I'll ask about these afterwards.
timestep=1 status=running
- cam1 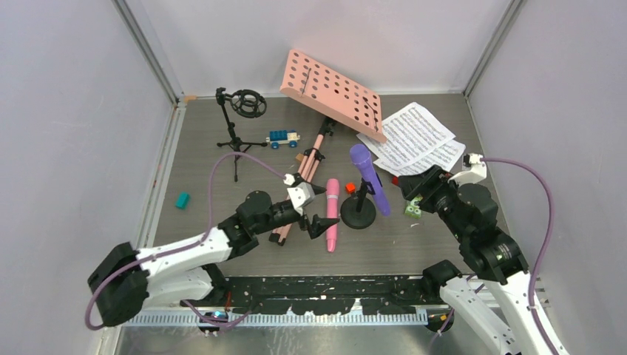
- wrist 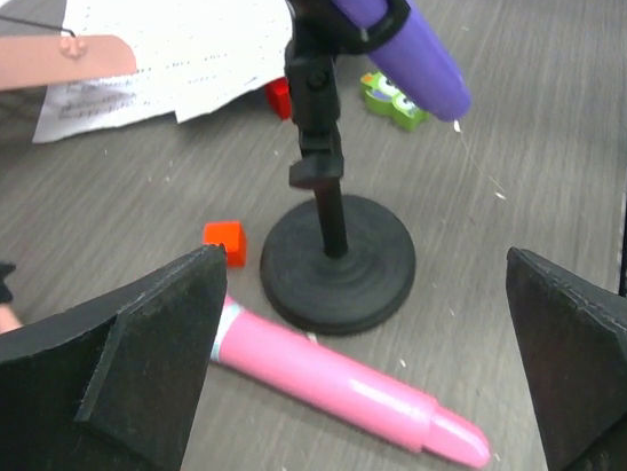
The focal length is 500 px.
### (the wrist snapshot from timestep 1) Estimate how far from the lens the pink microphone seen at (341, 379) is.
11.3 inches.

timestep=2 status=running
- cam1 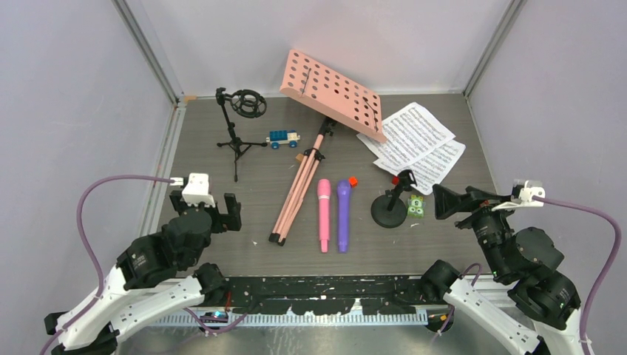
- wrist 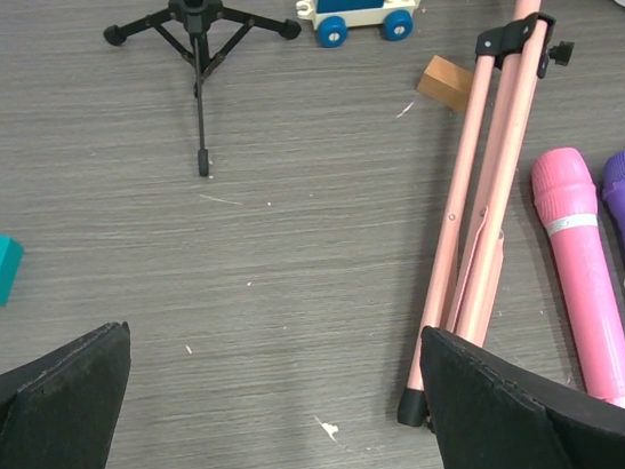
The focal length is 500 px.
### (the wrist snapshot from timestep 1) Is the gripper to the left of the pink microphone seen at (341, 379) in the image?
No.

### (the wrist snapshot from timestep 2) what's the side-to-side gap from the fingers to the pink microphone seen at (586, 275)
Right by 9.4 inches.

